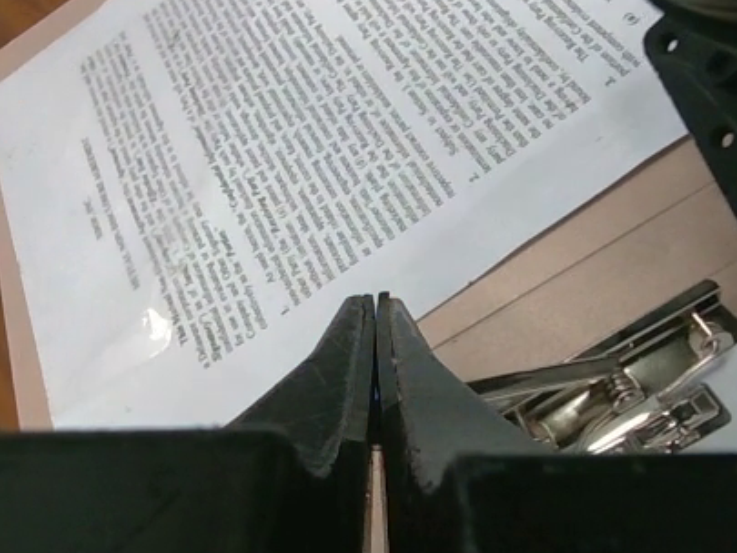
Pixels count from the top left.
### Estimate the distance from the camera to the small silver metal clip at pixel (623, 390).
[a] 367 mm
[b] 193 mm
b

### Work out whether pixel (617, 235) or pixel (39, 0) is the more distant one.
[a] pixel (39, 0)
[b] pixel (617, 235)
a

### How much larger is the depth of pixel (10, 193) than that of pixel (346, 402)?
[a] 166 mm
[b] 249 mm
b

### In this picture, how far from the camera is pixel (306, 313)?
[a] 251 mm
[b] 363 mm
[c] 174 mm
[d] 121 mm
a

### Please compute the straight-line distance between pixel (514, 106) and the small silver metal clip at pixel (623, 390).
[a] 27 mm
[b] 53 mm
[c] 107 mm
c

### Could you tell me how far apart pixel (617, 235) and pixel (10, 193) really are?
[a] 166 mm
[b] 276 mm
b

### What's the depth to pixel (514, 106)?
[a] 248 mm
[b] 371 mm
a

